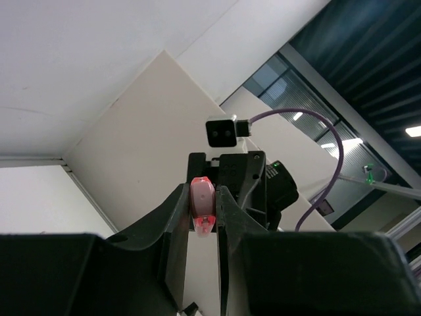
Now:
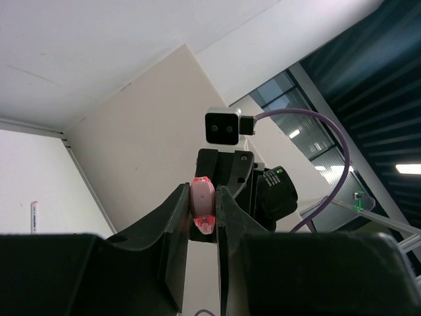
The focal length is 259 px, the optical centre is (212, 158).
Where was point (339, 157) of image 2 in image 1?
[345, 131]
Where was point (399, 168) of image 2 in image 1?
[409, 132]
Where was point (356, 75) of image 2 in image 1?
[349, 45]
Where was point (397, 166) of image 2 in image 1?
[407, 130]
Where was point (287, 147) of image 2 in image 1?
[289, 131]
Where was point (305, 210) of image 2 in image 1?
[318, 192]
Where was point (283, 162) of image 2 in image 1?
[287, 147]
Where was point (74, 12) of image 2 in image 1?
[45, 42]
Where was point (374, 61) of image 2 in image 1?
[365, 28]
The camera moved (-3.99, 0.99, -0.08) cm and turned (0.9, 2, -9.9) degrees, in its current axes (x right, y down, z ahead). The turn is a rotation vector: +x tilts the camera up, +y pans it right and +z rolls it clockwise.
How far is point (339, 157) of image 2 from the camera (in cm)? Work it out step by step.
Same point in image 1: (345, 131)
Lens distortion: small
With the camera's turn undone = (345, 131) rotated by (-0.9, -2, 9.9) degrees = (336, 158)
Disparity in x = 336 - 339 = -3 px, too small to triangulate
Depth by eye ≈ 419.7 cm
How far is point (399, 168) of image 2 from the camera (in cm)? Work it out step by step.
Same point in image 1: (409, 132)
Lens distortion: small
With the camera's turn undone = (409, 132) rotated by (-0.9, -2, 9.9) degrees = (396, 169)
Disparity in x = 396 - 399 = -3 px, too small to triangulate
Depth by eye ≈ 345.9 cm
